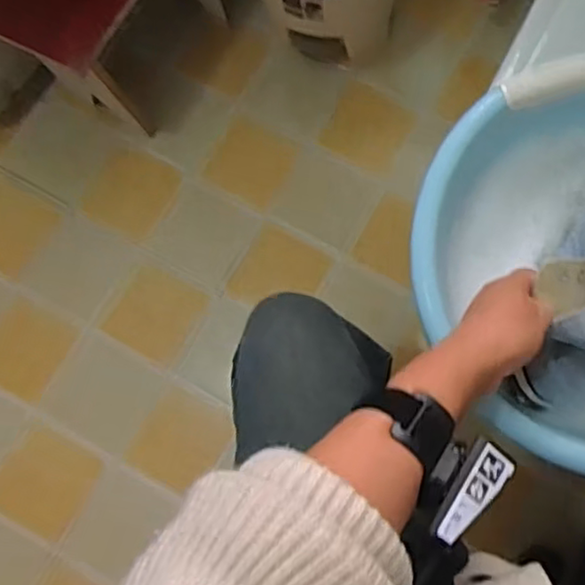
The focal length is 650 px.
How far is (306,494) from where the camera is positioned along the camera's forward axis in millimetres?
342

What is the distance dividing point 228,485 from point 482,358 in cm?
18.2

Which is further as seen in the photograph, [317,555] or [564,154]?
[564,154]

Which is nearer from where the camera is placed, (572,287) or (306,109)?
(572,287)

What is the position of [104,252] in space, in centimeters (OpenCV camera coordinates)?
(-32.0, -7.6, 121.4)

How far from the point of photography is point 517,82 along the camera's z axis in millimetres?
539

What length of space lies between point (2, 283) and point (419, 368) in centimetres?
116.3

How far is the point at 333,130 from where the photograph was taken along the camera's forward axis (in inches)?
46.51

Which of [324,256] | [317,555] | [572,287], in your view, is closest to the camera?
[317,555]

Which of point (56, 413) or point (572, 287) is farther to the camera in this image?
point (56, 413)

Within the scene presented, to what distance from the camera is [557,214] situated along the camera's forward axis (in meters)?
0.594

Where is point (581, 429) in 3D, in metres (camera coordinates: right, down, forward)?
(0.256, 0.120, 0.548)

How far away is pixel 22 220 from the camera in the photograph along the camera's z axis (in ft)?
4.374

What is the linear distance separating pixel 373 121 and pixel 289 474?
92.9cm

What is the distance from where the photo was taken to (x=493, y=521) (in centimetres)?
97.3

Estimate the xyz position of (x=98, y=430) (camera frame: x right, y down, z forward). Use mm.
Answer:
(-344, 248, 1292)

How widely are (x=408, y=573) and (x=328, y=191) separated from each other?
2.897 ft

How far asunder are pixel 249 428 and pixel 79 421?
76.8 cm

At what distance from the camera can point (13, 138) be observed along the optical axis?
128.9 cm

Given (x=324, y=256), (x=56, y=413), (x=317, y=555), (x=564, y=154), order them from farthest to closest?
(x=56, y=413) → (x=324, y=256) → (x=564, y=154) → (x=317, y=555)

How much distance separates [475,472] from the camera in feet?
1.328

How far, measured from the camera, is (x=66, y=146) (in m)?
1.269

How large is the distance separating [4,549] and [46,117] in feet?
2.388
